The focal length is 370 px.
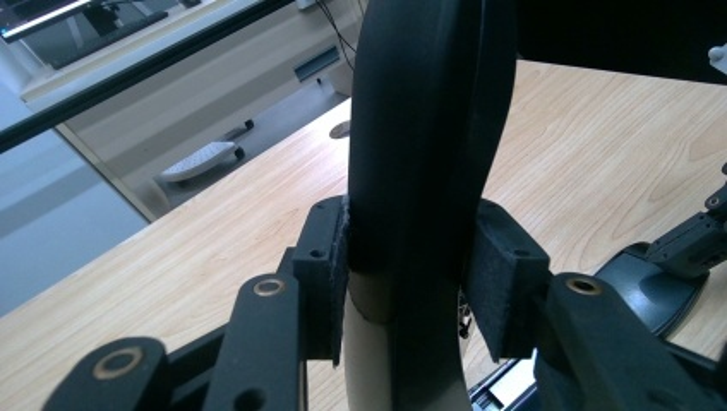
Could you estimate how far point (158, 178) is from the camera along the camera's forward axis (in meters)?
1.93

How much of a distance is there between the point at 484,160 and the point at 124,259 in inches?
21.65

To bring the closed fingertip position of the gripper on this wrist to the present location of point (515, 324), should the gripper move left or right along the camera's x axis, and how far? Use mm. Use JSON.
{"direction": "right", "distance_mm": 21}

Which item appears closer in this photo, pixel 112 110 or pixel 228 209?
pixel 228 209

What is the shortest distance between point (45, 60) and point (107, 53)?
27.44 inches

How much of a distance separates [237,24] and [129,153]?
25.02 inches

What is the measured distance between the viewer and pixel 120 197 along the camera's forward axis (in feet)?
4.37

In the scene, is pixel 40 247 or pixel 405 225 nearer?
pixel 405 225

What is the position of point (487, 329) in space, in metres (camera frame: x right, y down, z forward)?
(0.027, 0.028, 0.083)

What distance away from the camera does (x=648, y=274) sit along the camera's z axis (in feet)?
0.78

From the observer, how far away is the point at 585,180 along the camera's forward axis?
332mm

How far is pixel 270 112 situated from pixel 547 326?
2.39m

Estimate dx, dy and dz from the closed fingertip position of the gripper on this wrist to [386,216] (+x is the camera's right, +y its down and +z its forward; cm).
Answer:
(-0.4, -0.5, -2.8)

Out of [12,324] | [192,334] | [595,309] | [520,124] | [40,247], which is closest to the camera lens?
[595,309]

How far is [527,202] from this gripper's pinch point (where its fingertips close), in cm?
26.2

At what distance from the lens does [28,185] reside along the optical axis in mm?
1167

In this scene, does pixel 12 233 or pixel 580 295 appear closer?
pixel 580 295

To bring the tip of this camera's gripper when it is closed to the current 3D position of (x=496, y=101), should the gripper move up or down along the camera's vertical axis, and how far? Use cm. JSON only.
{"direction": "up", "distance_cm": 2.9}

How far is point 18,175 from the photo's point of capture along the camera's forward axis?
1.14 m

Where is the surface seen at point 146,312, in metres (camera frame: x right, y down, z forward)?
(-0.237, 0.117, 0.402)

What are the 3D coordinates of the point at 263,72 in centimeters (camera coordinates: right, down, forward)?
(-40.8, -53.3, 149.7)

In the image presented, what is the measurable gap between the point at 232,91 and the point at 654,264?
1491mm

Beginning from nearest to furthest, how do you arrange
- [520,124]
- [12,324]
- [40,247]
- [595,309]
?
[595,309] < [520,124] < [12,324] < [40,247]

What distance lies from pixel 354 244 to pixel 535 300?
4.5 centimetres

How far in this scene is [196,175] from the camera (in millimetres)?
1924

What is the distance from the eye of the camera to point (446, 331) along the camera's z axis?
9.2cm

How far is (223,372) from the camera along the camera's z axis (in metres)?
0.05
